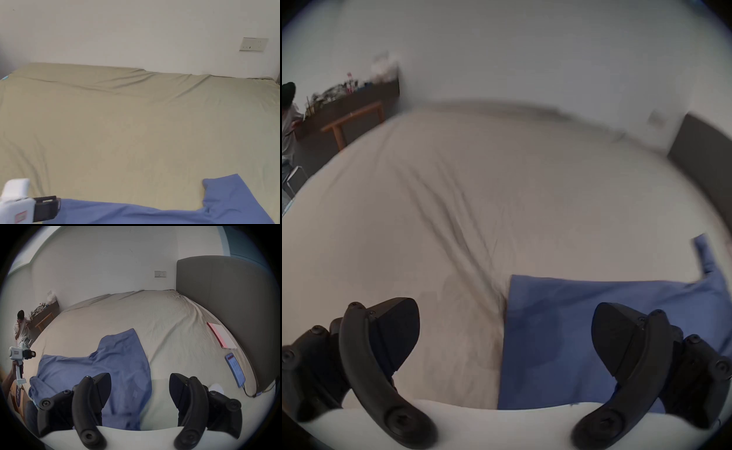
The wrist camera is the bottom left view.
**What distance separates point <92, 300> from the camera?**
101.2 cm.

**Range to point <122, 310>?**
59.3 cm.

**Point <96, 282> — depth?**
98.2 cm.

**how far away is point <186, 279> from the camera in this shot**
70.6 cm.

